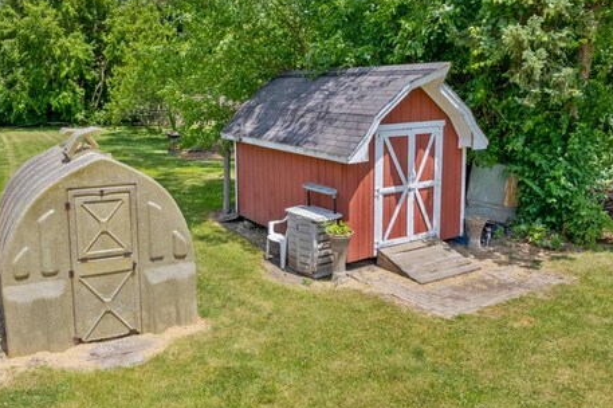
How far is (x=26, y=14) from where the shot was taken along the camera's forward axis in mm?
34083

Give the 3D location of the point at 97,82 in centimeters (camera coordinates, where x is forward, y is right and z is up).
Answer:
(3621, -1316, 763)

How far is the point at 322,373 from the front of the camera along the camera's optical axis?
694 cm

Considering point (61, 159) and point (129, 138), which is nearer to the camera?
point (61, 159)

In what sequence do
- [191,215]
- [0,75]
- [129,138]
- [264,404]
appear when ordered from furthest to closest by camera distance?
[0,75] > [129,138] > [191,215] > [264,404]

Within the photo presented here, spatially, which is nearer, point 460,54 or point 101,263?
point 101,263

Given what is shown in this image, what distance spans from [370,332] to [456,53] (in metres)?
6.96

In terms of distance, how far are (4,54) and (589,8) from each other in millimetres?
33442

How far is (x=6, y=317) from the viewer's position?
22.6ft

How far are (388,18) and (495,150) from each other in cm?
360

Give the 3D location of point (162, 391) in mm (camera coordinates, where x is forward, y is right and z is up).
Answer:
(6481, -1580, -2054)

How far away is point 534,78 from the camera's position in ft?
35.1

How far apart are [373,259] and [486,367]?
400 cm

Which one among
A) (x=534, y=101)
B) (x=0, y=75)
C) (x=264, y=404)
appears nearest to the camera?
(x=264, y=404)

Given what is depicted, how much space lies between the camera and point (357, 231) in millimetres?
10444

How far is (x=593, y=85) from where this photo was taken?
39.7 feet

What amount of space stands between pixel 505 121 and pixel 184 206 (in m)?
8.23

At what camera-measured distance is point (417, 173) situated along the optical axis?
36.4 feet

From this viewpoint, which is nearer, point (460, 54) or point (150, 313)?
point (150, 313)

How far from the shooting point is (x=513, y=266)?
10808 mm

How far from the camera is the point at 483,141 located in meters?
11.6

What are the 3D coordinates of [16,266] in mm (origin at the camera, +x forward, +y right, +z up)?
(6806, -3417, -736)

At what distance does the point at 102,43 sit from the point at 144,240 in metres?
32.0
